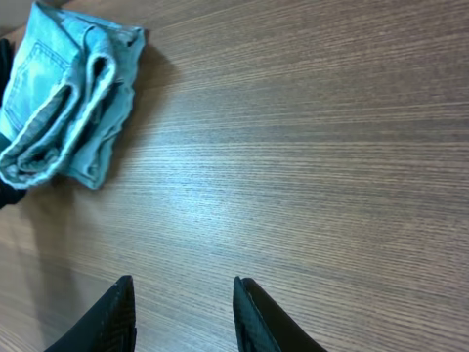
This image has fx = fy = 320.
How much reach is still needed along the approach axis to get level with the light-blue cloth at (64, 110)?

about 26.5 cm

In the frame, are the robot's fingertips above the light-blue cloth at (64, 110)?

no

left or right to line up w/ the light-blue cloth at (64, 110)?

left

